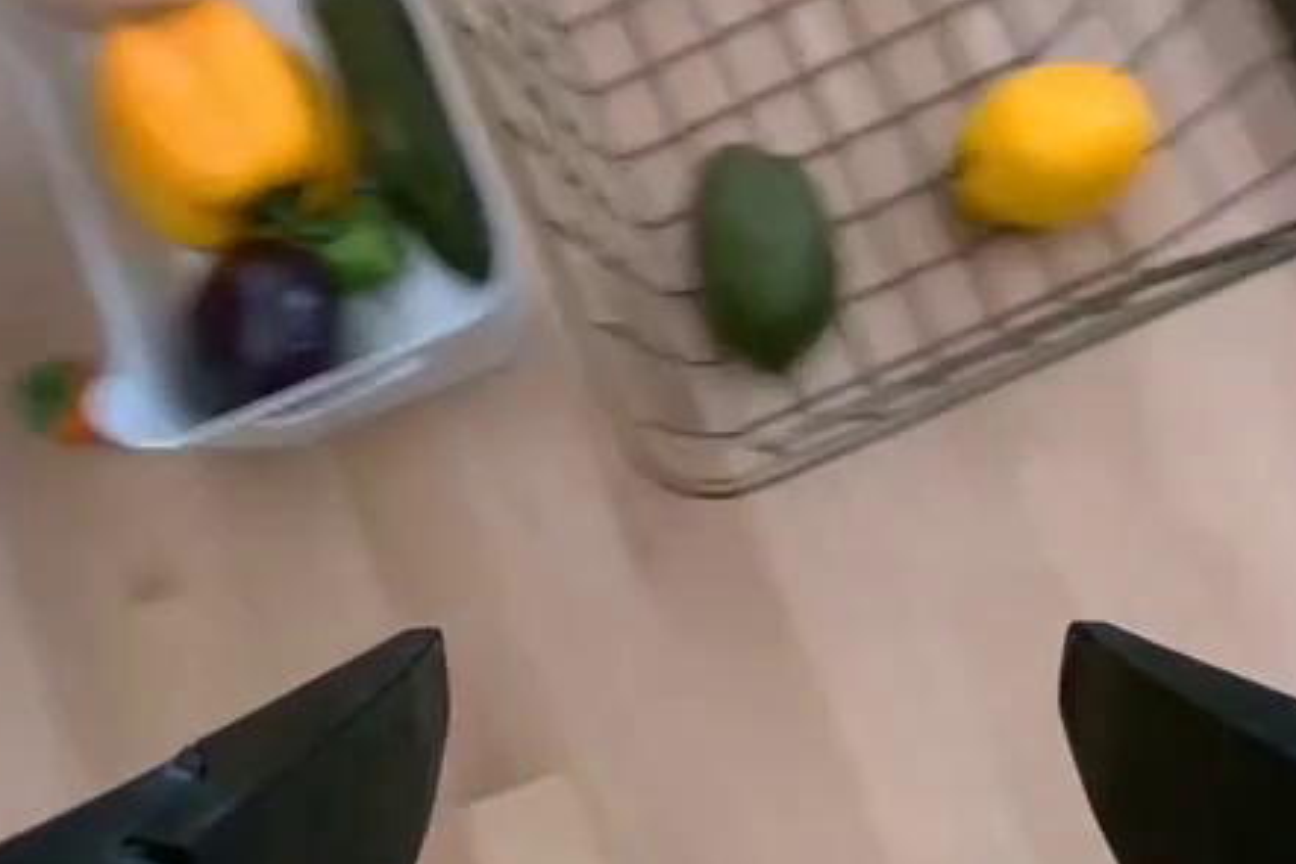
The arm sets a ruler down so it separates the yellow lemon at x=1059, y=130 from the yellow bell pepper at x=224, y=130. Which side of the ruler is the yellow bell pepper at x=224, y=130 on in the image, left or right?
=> Left
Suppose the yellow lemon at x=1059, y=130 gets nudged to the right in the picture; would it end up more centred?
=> No
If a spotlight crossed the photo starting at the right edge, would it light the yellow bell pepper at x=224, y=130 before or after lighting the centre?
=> After
